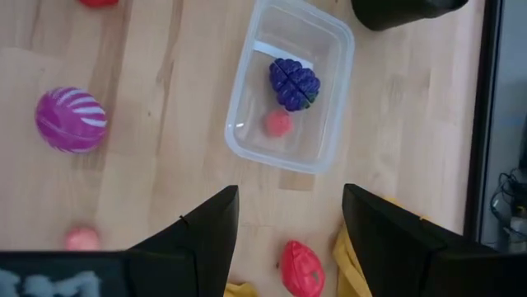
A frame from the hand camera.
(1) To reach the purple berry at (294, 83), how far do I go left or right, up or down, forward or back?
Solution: Right 2.2 centimetres, up 2.1 centimetres and forward 19.7 centimetres
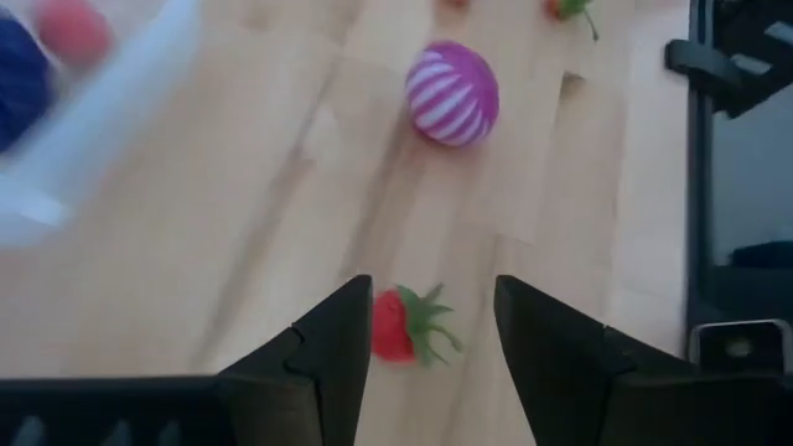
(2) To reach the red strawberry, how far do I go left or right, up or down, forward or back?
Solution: Left 0.9 centimetres, down 4.3 centimetres and forward 4.8 centimetres
